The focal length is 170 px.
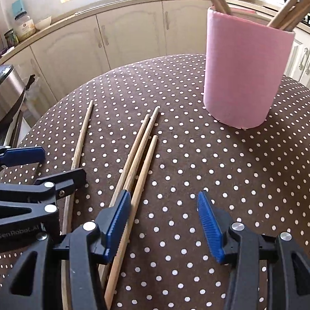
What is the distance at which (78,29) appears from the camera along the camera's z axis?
69.2 centimetres

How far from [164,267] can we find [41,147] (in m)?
0.166

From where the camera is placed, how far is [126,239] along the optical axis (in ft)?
0.349

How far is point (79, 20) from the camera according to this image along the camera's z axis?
65.1cm

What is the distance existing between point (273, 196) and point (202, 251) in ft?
0.236

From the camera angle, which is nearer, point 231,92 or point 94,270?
point 94,270

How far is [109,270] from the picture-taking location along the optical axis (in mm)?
96

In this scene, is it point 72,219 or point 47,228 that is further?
point 72,219

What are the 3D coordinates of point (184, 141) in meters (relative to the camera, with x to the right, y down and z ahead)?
(0.026, -0.012, 0.149)

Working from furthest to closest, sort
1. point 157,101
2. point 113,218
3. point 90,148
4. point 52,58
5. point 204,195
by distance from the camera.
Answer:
1. point 52,58
2. point 157,101
3. point 90,148
4. point 204,195
5. point 113,218

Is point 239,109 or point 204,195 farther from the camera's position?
point 239,109

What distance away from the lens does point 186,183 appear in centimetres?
12.8

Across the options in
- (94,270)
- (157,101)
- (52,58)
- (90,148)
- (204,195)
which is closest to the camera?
(94,270)

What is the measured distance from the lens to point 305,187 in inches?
4.16

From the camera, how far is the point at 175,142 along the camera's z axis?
0.493 feet

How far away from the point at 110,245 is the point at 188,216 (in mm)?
63

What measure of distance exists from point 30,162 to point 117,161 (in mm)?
98

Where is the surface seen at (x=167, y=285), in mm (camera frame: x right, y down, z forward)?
(7, 87, 87)

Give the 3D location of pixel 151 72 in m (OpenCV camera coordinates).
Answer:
(-0.006, -0.119, 0.225)

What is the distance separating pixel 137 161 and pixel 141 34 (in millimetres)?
1087

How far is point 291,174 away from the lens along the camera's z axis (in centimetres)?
11.5

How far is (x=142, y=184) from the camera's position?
5.05 inches

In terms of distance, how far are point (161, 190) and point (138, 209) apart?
0.074 feet
